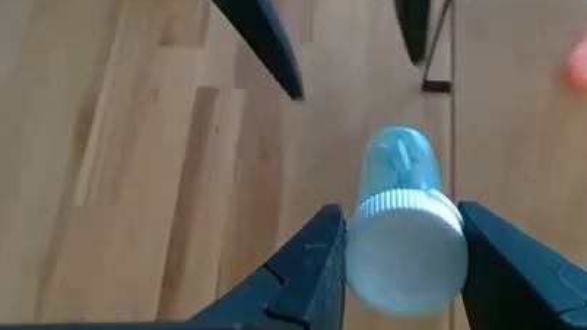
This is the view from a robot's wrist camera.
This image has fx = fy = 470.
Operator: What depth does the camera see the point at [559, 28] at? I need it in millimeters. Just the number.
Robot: 257
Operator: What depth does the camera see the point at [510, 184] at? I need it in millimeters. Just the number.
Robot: 237
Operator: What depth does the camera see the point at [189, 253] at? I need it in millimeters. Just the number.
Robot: 402
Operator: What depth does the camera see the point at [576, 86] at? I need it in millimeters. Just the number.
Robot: 247
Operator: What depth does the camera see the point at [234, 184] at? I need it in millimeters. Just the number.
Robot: 413
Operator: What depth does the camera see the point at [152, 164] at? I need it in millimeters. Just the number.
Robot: 428
